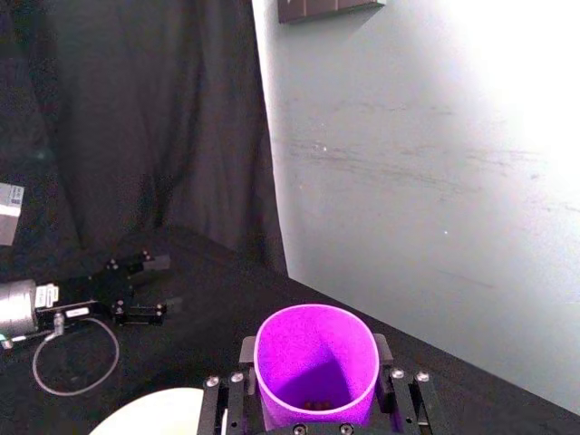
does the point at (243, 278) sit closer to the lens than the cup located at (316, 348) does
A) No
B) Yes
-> A
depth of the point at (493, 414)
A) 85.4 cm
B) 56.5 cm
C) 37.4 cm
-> C
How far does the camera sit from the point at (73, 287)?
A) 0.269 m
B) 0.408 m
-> B
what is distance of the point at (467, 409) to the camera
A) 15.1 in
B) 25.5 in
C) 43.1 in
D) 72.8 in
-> A
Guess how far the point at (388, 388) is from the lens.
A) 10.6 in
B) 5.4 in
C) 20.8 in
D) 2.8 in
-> B
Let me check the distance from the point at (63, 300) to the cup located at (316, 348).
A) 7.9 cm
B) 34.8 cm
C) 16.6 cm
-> B
